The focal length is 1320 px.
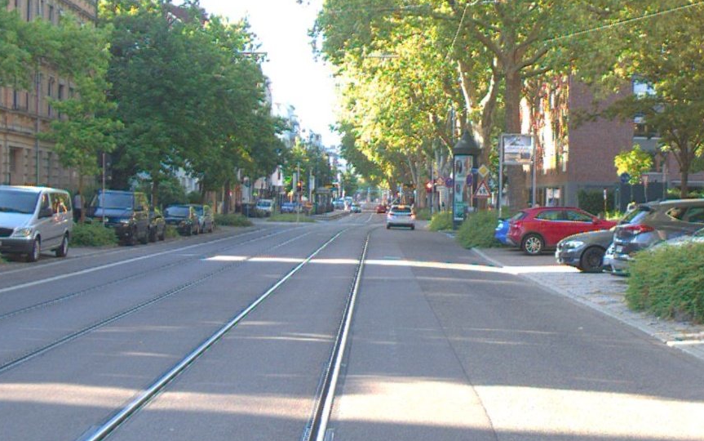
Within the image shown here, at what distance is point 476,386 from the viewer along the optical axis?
36.8 ft

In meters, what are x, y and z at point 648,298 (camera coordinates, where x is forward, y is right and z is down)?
(19.04, 4.31, 1.08)

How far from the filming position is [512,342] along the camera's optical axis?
15.1 metres

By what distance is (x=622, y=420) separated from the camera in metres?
9.60

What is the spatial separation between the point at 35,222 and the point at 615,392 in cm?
2621

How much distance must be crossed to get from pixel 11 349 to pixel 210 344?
2084 millimetres

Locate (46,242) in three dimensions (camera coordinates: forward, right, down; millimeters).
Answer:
(36046, -8248, 579)

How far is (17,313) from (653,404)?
10484mm

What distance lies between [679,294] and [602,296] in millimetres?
5708

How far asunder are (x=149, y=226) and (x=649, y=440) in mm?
45071

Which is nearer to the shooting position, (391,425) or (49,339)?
(391,425)

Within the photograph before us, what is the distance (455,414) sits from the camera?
9.67m

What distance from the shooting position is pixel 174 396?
1059cm

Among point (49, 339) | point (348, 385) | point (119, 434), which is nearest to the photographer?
point (119, 434)

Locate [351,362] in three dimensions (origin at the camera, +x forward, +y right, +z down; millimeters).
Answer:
(13052, -8, 1331)

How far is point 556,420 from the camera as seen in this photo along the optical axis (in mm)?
9590

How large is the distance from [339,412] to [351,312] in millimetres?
9361

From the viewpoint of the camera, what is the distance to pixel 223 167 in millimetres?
76222

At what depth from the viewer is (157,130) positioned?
59.2 m

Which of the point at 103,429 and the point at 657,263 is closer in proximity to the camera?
the point at 103,429

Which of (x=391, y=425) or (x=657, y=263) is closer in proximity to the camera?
(x=391, y=425)

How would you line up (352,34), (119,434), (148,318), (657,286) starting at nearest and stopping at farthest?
1. (119,434)
2. (148,318)
3. (657,286)
4. (352,34)

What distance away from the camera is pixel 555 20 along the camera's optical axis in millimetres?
45840
